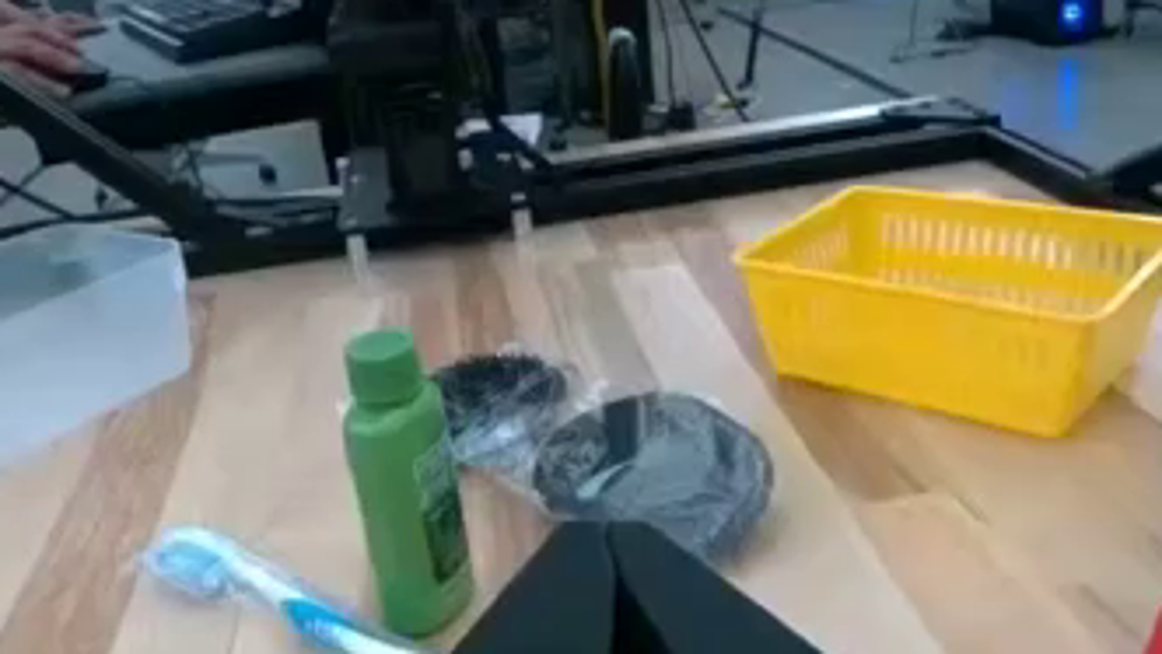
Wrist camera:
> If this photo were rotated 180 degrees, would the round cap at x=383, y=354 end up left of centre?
no
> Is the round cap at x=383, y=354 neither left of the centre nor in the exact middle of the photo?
no
